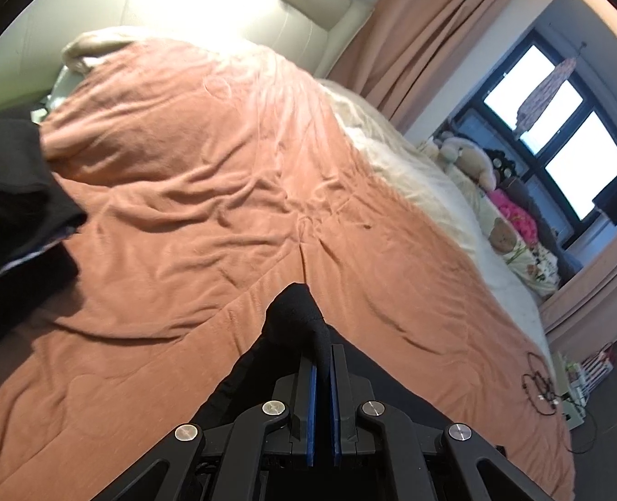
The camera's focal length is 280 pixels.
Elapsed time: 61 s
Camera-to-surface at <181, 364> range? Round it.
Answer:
21 cm
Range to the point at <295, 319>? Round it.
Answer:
12 cm
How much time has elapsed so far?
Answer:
61 seconds
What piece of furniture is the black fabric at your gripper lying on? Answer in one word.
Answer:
Bed
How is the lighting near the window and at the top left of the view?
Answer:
Both areas are very bright and look washed out.
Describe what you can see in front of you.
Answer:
My gripper is over a bed with a rumpled orange-brown cover, and it is at a piece of black fabric. More dark fabric lies at the left edge, and a black cable rests on the right side. In the background there are curtains, a window, a plush toy and a pile of colorful fabric items.
